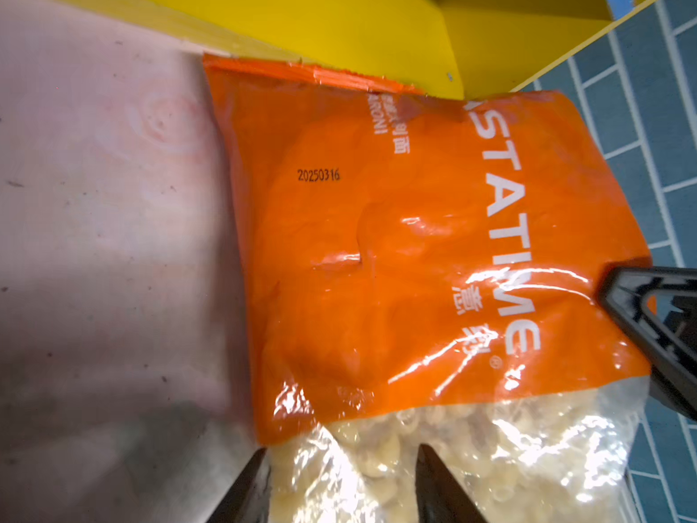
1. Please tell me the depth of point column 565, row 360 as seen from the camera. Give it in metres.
Around 0.128 metres
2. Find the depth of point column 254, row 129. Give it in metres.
Around 0.125 metres
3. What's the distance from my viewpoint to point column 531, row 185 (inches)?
Around 5.6 inches
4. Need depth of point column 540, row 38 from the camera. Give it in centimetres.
Around 29.8 centimetres
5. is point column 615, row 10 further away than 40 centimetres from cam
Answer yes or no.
No
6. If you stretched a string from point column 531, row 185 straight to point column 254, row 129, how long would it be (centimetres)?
Around 12.4 centimetres
